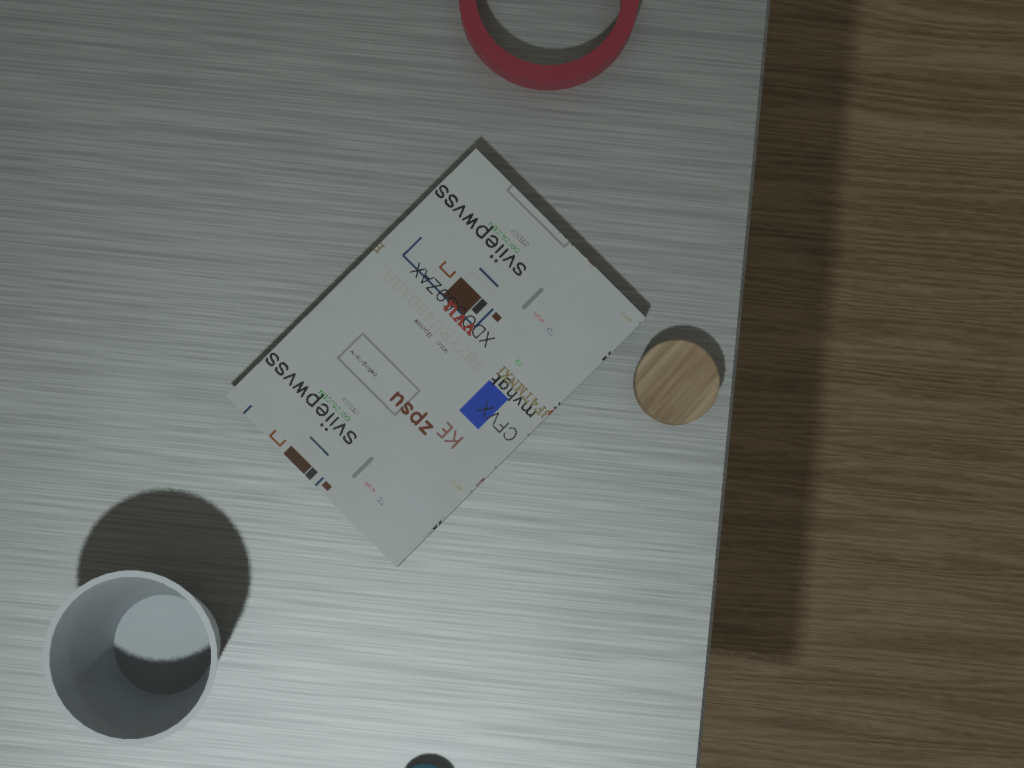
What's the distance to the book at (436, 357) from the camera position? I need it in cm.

115.8 cm

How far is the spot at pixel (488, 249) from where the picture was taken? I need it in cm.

116.1 cm

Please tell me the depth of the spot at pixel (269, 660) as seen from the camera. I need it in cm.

116.7 cm

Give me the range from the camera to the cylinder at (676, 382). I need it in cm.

115.4 cm

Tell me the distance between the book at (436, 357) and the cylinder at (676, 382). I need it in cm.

12.4 cm

